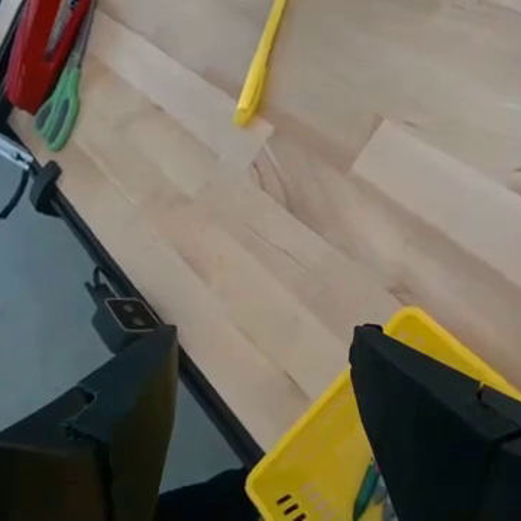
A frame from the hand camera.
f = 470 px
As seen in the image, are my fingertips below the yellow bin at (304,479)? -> no
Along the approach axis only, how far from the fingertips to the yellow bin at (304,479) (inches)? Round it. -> 5
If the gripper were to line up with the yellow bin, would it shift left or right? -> right
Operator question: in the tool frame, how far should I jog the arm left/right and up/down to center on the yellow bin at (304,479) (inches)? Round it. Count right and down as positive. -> (2, 7)
